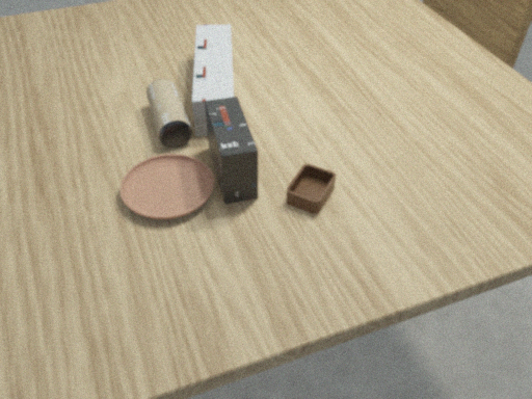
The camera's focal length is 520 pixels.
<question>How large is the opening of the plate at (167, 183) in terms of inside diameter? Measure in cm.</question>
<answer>12.9</answer>
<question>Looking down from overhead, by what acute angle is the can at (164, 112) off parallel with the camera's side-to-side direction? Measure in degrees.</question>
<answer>72</answer>
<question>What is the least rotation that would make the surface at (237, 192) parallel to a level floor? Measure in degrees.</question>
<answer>90</answer>
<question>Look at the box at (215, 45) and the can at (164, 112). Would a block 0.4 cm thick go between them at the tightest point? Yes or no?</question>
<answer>yes</answer>
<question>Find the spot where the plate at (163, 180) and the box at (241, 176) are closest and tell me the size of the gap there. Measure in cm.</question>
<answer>0.7</answer>
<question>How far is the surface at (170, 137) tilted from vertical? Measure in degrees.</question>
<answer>0</answer>
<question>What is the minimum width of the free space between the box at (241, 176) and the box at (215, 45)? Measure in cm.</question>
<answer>2.2</answer>
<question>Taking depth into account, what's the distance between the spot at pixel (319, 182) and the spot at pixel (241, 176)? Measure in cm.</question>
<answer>12.9</answer>
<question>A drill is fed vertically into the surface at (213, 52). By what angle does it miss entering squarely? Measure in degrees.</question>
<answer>0</answer>
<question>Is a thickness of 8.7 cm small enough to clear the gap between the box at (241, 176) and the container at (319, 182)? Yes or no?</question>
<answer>no</answer>
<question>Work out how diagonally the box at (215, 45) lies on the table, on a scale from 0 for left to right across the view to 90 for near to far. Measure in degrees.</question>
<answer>86</answer>
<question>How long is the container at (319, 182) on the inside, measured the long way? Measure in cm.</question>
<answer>6.3</answer>
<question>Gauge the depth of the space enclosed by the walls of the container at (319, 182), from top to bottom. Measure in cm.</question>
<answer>2.0</answer>
